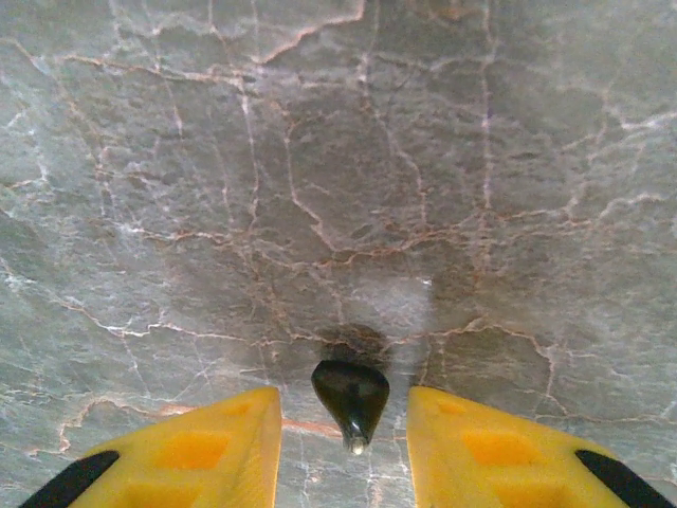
Q1. Does the small dark earbud at (x=351, y=400) lie closer than 2 cm to the tips of the claw? Reply YES or NO.
A1. YES

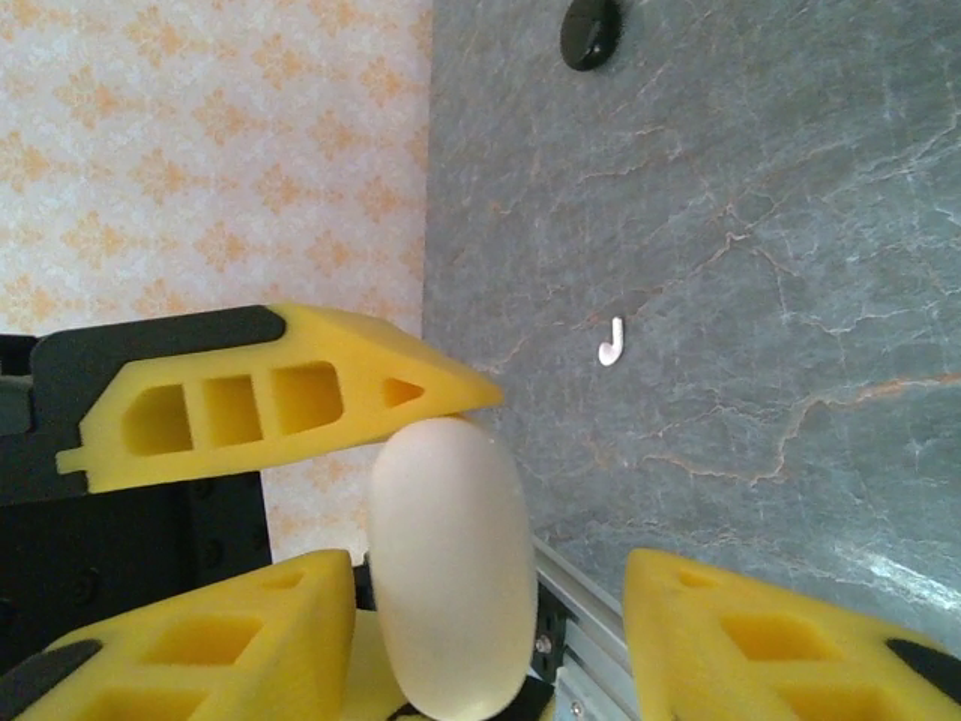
Q2. Does the hook-shaped bud at (x=607, y=349) lie closer than 20 cm to the tips of the claw? Reply YES or NO.
A2. NO

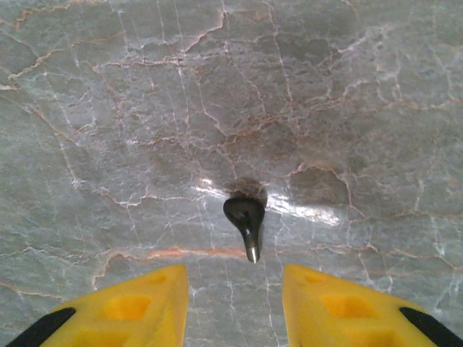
Q3. Does the black earbud at (x=244, y=217) lie closer than 1 cm to the tips of the claw? Reply YES or NO.
A3. NO

